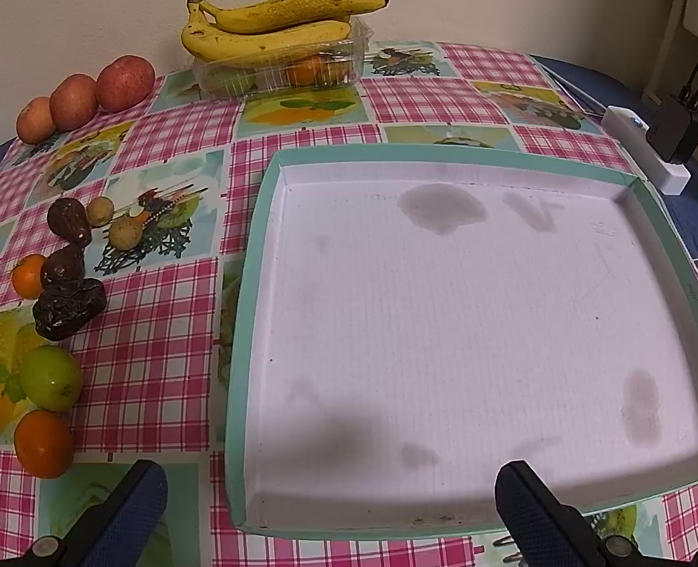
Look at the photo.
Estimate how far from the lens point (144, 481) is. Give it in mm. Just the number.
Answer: 78
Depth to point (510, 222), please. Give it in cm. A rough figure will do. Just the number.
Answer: 25
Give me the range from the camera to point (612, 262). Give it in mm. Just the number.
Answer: 234
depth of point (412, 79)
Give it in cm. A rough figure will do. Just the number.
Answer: 39
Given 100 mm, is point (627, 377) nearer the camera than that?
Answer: No.
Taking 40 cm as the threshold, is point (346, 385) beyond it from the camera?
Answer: No.
